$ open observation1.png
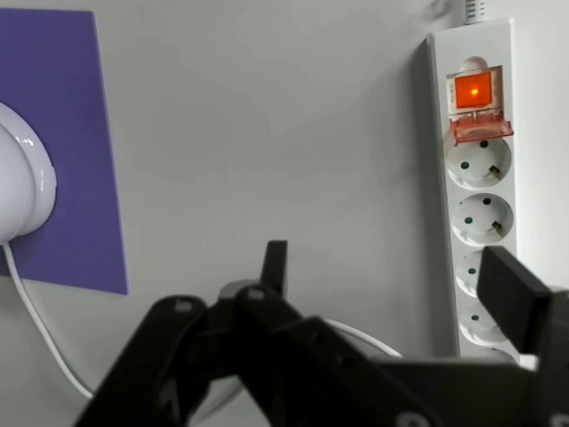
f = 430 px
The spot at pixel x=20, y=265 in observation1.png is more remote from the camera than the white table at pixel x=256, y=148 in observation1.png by 11 centimeters.
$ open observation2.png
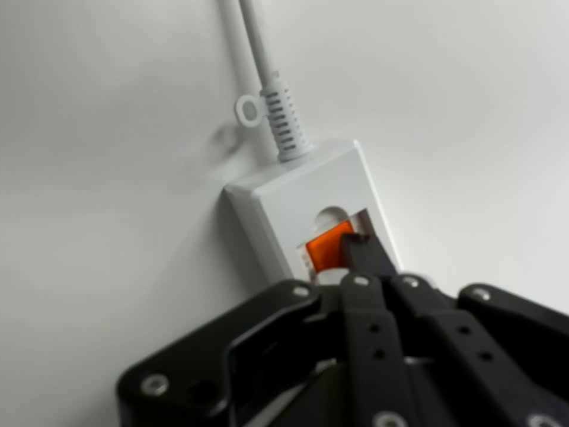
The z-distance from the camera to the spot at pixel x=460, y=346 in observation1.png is 36 centimeters.
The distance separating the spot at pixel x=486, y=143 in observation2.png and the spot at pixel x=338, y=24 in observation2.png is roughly 11 centimeters.
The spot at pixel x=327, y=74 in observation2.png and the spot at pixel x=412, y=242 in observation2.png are 10 centimeters apart.
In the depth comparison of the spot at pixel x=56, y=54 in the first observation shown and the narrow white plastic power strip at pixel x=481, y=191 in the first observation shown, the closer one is the narrow white plastic power strip at pixel x=481, y=191 in the first observation shown.
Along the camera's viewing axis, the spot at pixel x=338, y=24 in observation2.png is 20 centimeters out.
